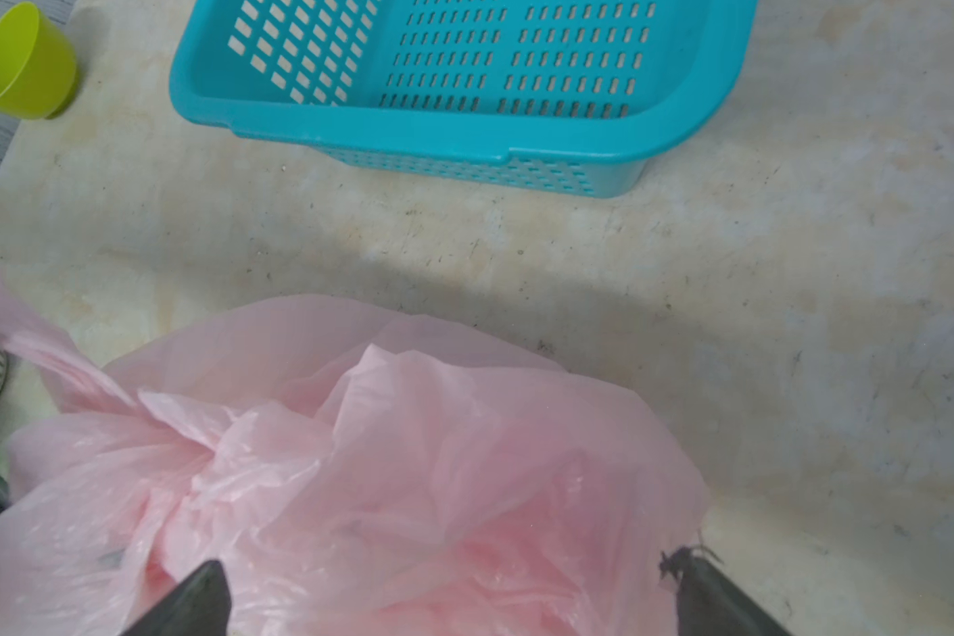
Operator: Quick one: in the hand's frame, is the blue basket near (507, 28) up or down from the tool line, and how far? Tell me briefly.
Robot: Shift 0.106 metres up.
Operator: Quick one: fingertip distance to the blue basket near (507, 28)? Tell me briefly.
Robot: The blue basket near (507, 28) is 0.280 metres away.
